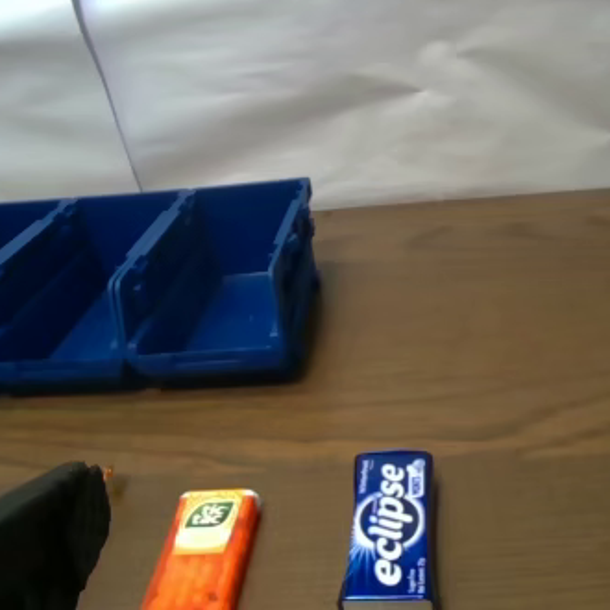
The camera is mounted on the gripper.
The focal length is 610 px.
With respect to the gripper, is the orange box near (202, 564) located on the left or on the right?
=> left
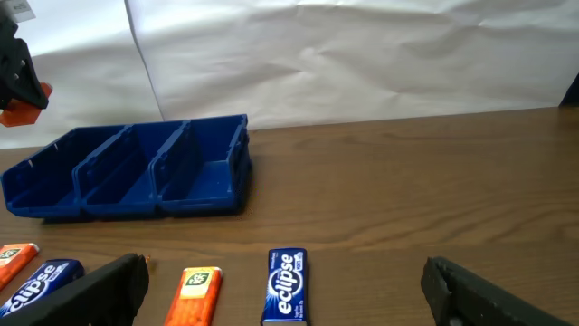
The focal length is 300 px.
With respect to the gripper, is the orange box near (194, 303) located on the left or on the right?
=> left
